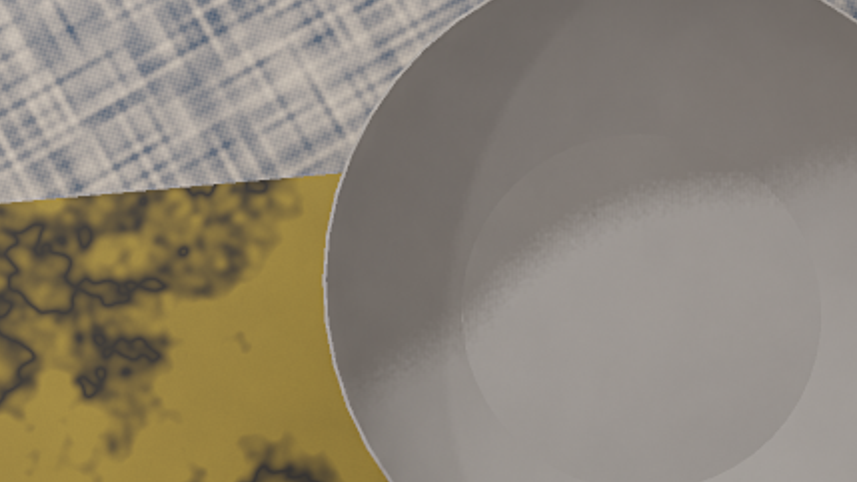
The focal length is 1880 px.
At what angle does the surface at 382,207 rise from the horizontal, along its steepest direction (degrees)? 54
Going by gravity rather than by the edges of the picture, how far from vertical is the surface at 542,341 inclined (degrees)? 90
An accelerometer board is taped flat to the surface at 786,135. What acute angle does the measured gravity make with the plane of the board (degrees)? 53
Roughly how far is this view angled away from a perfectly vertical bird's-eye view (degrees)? 11
